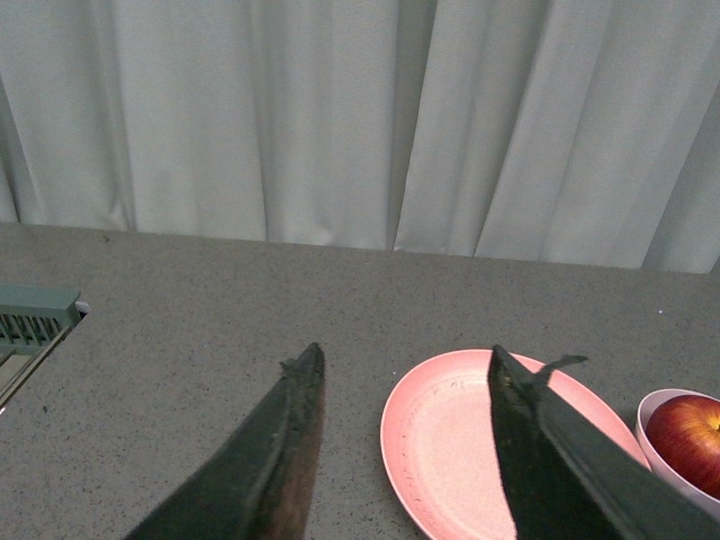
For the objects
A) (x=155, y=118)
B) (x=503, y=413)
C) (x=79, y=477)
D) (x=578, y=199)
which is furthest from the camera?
(x=578, y=199)

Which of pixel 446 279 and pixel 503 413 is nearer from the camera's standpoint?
pixel 503 413

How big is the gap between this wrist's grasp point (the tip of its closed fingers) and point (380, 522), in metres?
0.30

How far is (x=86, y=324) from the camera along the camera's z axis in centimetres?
52.4

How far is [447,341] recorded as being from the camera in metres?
0.53

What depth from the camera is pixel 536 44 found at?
0.54 metres

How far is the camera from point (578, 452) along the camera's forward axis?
67mm

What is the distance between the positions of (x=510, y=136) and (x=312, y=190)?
28.6 cm

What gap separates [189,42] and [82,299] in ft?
1.14

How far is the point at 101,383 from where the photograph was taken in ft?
1.48

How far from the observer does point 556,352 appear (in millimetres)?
531

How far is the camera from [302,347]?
1.675 ft

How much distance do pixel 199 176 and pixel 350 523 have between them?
1.664ft

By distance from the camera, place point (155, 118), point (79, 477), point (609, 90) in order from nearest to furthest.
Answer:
point (79, 477) → point (609, 90) → point (155, 118)

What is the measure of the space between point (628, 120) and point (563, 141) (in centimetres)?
8.7

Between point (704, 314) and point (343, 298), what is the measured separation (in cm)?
50.3

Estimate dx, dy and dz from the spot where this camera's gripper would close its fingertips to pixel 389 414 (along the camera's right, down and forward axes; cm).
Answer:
(1.7, 10.6, 30.3)

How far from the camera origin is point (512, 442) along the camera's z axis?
0.276 feet

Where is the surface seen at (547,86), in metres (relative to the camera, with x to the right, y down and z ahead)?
(0.232, -0.235, 0.548)

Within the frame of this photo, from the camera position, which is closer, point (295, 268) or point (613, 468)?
point (613, 468)

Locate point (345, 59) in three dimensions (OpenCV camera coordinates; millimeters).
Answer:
(-16, -270, 553)

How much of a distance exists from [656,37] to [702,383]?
0.41 m

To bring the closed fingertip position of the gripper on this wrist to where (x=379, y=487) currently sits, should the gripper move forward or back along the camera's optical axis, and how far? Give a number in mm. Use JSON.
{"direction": "forward", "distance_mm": 270}

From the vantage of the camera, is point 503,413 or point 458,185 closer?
point 503,413

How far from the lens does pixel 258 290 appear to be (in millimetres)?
594

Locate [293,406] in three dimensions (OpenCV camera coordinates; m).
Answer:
(-0.011, 0.022, 0.077)

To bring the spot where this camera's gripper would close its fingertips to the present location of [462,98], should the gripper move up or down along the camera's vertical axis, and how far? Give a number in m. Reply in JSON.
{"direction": "up", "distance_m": 0.245}
